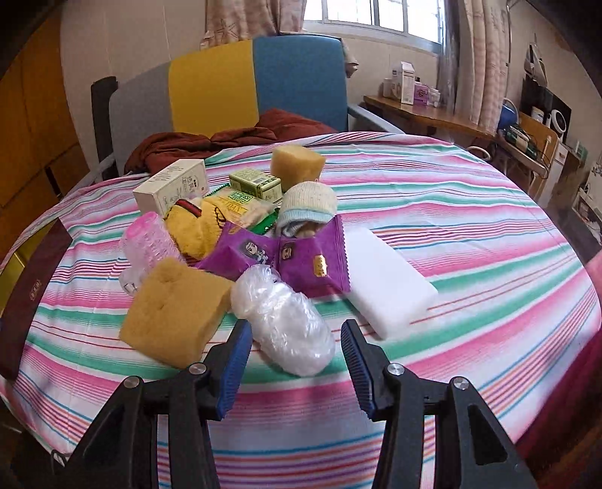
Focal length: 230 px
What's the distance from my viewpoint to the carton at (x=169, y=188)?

245 millimeters.

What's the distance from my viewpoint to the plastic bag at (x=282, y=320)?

128 millimeters.

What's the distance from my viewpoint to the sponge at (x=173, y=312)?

128 millimeters.

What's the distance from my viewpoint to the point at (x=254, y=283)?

139 millimeters.

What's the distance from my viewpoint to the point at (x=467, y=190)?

299 millimeters.

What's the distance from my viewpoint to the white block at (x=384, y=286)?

158 millimeters.

